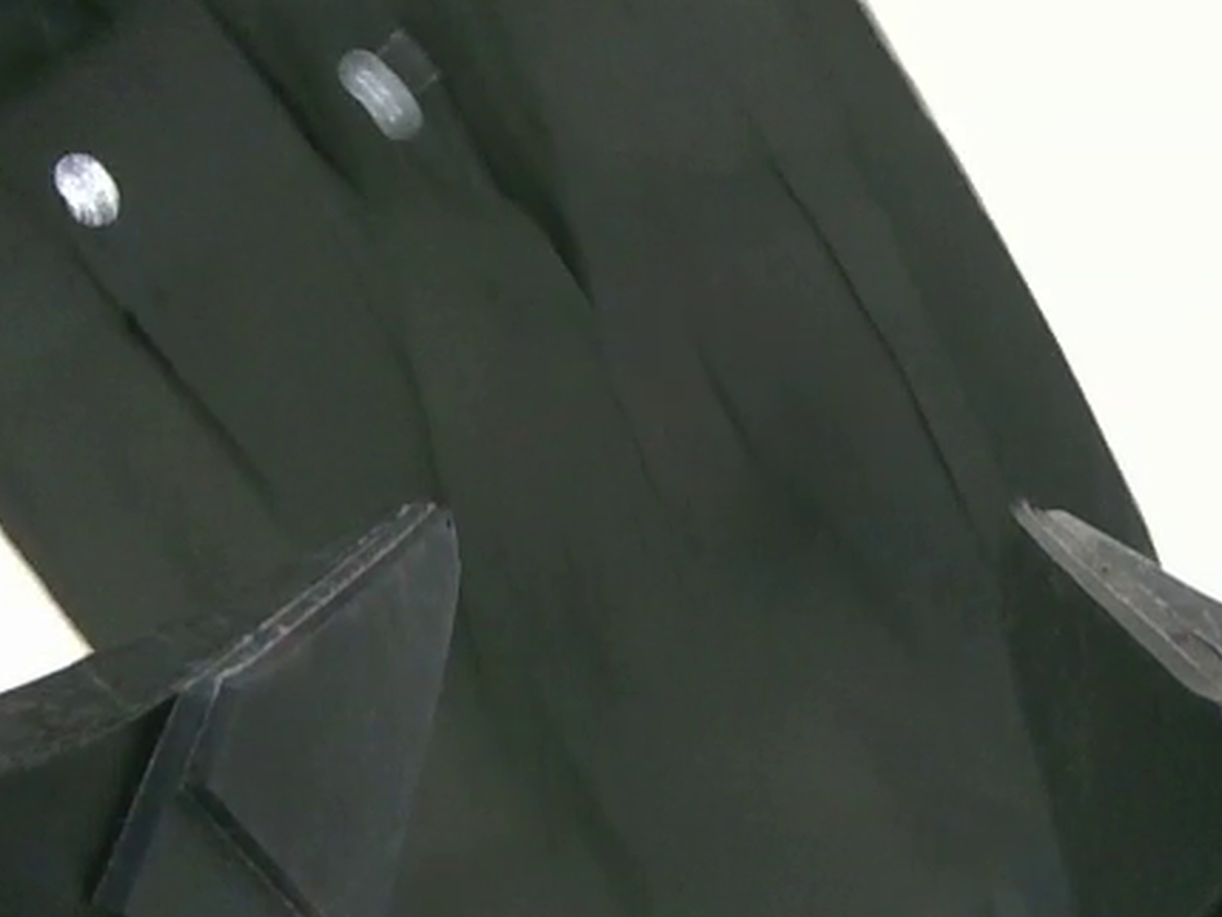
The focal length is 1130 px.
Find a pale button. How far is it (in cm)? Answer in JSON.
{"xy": [84, 189], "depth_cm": 27.4}
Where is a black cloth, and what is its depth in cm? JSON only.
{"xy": [673, 269], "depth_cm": 28.8}
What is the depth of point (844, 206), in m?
0.29
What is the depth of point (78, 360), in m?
0.29
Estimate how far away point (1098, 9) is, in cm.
28.8
